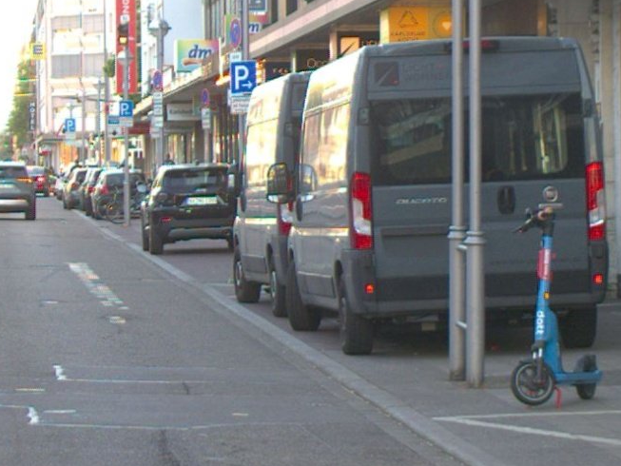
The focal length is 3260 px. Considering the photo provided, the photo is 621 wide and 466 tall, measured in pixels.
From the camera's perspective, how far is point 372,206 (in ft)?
85.9

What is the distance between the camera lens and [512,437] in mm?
18678

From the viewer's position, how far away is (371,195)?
26097 mm

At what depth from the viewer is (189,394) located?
21.9 m

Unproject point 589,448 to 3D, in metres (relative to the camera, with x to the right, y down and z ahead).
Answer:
(1.51, 1.16, 17.87)

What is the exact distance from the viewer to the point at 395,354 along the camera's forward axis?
2599 cm

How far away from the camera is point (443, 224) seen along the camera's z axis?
2552cm

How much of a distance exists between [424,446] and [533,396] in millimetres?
3118

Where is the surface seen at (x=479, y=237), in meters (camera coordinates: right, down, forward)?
(1.30, 0.03, 25.28)

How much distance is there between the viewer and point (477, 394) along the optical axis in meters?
21.8

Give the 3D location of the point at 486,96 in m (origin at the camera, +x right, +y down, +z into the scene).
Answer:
(1.22, -0.95, 22.91)

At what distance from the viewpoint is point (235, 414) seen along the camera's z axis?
66.2 ft

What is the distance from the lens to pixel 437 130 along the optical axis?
83.7 ft
